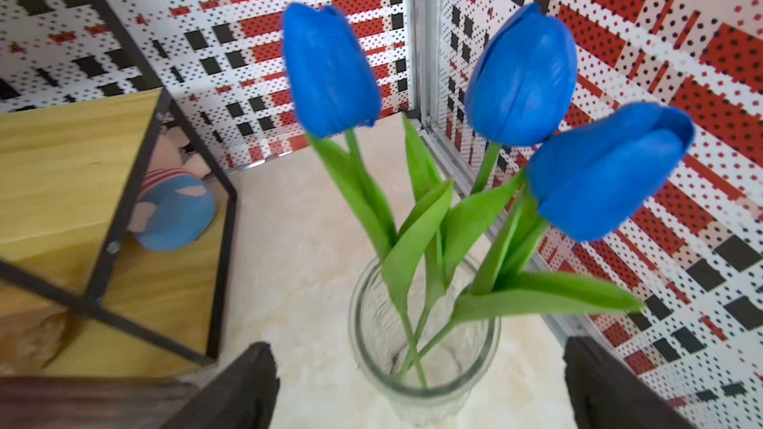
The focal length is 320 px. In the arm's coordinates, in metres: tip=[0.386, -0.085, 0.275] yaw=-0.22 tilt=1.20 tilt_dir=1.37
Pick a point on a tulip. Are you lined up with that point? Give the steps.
Tulip: pixel (596, 170)
Spot straight below the gripper: (425, 409)
Error right in the picture: about 0.049 m
Error up in the picture: about 0.036 m
Picture right, in the arm's axes = (cos(yaw), sin(yaw)) = (cos(-0.22), sin(-0.22)) = (0.976, -0.218)
Picture up, in the arm's axes = (-sin(yaw), cos(yaw)) = (0.218, 0.976)
Move = error right * picture right + error up * picture up = 0.049 * (0.976, -0.218) + 0.036 * (0.218, 0.976) = (0.056, 0.024) m
New position = tip + move = (0.386, -0.085) + (0.056, 0.024) = (0.442, -0.061) m
Length of the move = sqrt(0.056^2 + 0.024^2) = 0.061 m
Lined up (within 0.02 m)? 0.061 >= 0.02, so no
